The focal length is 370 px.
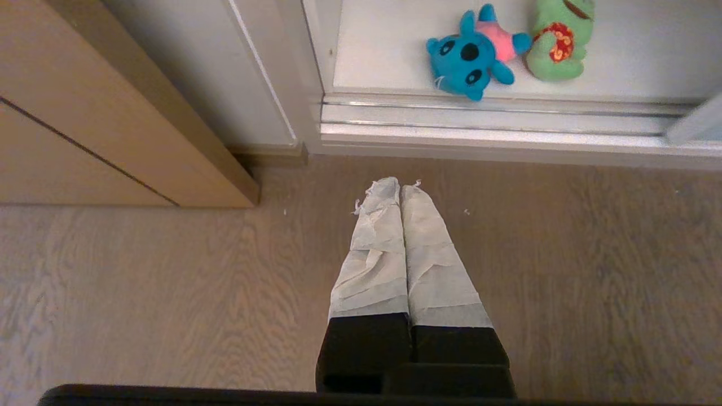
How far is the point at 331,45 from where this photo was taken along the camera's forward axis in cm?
71.8

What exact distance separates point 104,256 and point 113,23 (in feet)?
1.878

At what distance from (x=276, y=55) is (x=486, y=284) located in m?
0.530

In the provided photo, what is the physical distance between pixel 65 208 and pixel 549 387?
101.5 cm

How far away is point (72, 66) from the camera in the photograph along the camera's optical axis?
12.96 inches

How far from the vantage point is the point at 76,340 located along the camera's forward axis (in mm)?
687

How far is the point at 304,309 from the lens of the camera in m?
0.684

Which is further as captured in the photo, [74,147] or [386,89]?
[386,89]

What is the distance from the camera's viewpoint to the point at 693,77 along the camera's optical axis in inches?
28.25

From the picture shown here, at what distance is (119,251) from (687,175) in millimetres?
1167

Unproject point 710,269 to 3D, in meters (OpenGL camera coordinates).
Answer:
(0.658, -0.120, -0.677)

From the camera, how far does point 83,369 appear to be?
66.8 centimetres

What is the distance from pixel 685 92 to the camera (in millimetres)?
709

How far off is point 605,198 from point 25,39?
35.05 inches

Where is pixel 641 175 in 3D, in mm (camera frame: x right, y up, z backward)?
(578, 63, -744)

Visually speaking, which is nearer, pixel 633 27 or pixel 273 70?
pixel 273 70

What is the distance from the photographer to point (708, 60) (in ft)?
2.383

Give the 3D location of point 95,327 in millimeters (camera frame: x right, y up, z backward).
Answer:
(-503, -232, -692)

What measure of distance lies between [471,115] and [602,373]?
1.707 ft

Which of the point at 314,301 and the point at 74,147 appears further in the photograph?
the point at 314,301

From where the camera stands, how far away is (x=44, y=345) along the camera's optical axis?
687 millimetres
